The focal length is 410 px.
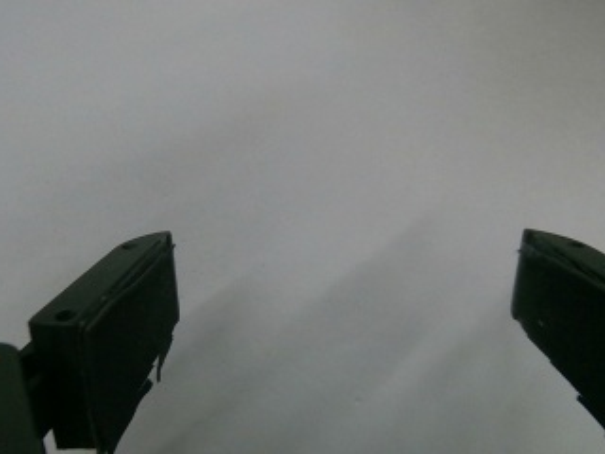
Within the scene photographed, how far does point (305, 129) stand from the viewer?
15.6 cm

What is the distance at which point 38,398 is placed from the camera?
6.1 centimetres

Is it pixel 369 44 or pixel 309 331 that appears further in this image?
pixel 369 44

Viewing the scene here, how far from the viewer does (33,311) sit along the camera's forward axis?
4.70 inches

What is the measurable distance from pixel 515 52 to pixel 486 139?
0.057 metres

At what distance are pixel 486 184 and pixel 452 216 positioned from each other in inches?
0.80

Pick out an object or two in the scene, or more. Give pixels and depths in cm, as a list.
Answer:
- bare white sheet (299,142): 15.3 cm

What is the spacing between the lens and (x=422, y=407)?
0.112 m

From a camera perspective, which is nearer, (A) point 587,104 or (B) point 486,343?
(B) point 486,343

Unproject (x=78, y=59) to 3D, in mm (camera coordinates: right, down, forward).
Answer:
(-92, -69, 168)

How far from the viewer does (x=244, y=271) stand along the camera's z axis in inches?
5.05

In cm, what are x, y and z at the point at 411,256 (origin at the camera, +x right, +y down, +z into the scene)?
(3.5, 1.0, 13.4)

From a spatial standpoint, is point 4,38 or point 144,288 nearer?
point 144,288

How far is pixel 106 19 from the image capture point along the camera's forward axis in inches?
7.08

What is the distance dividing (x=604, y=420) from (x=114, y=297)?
0.284 ft

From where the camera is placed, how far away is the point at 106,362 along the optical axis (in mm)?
65

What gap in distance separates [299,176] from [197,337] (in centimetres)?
6.4

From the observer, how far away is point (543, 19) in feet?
0.645
